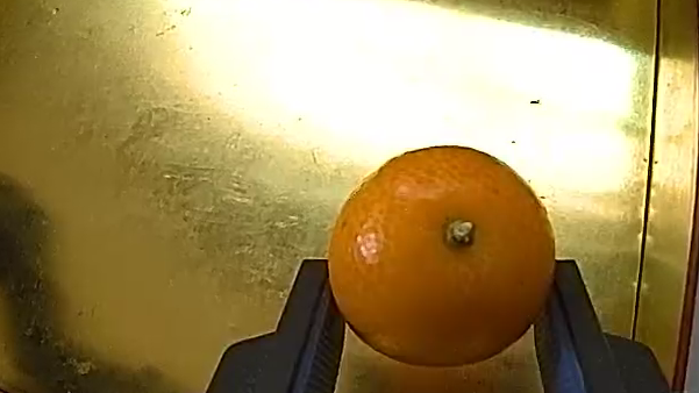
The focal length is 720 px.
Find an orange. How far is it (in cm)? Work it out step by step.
Location: (441, 247)
Edge pixels: (328, 256), (554, 256)
Size in the image = 554 − 328 = 226 px
True size ≈ 3.3 cm
Distance from the camera = focal length × true size ÷ size in the image = 720 × 3.3 ÷ 226 = 10.5 cm
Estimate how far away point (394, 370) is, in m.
0.145
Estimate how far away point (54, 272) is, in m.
0.158
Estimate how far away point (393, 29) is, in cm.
19.9
